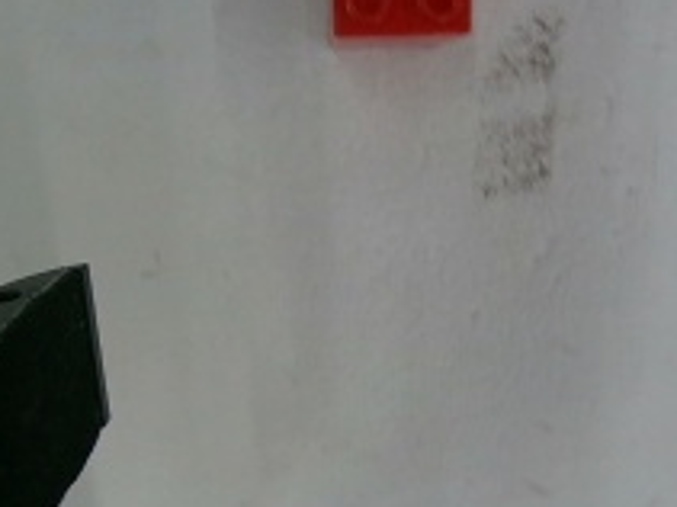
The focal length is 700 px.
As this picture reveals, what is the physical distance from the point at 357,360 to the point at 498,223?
0.06 meters

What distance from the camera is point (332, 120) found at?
0.20 m

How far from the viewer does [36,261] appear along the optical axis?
0.674 feet

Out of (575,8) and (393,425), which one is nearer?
(575,8)

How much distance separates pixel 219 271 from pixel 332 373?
0.05m

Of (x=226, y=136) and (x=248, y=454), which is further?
(x=248, y=454)

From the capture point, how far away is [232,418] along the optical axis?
221 millimetres

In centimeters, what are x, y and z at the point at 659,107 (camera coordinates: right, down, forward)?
(9.8, -4.4, 21.0)

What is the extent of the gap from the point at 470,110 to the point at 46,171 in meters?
0.12

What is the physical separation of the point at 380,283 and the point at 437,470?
0.07m

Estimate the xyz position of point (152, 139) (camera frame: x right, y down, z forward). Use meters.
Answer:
(-0.053, -0.032, 0.200)

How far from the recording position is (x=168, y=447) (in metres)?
0.22

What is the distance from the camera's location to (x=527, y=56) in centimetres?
20.3

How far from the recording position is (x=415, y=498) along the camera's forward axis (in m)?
0.23

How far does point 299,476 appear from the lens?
227mm

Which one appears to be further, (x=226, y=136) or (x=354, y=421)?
(x=354, y=421)

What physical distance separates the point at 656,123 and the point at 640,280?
5.0 cm

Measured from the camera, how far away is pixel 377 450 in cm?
22.7

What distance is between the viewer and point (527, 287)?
21.9 cm

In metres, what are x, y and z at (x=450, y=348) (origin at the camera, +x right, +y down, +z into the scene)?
(0.036, 0.030, 0.221)

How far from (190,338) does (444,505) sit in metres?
0.10
